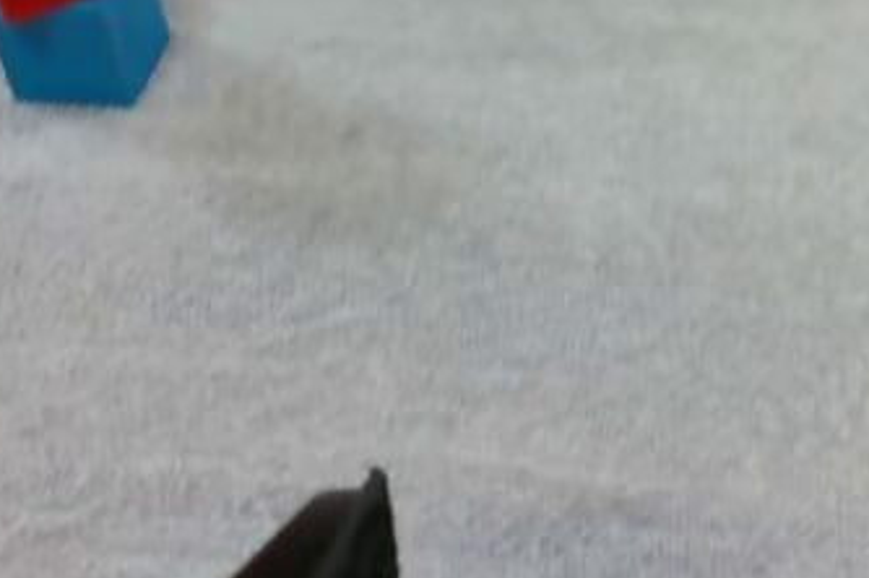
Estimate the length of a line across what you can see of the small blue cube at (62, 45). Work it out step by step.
Real size ≈ 5.2 cm
Opposite edges: (3, 68), (161, 9)
Size in the image = √((161 − 3)² + (68 − 9)²) = 169 px
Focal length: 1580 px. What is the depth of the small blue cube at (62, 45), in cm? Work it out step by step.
Distance = focal length × real size ÷ size in the image = 1580 × 5.2 ÷ 169 = 48.6 cm
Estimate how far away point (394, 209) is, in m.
0.481
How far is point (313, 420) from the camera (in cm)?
42.2
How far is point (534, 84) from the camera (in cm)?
52.4
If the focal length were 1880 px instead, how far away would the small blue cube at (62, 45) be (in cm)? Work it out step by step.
Distance = focal length × real size ÷ size in the image = 1880 × 5.2 ÷ 169 = 57.8 cm
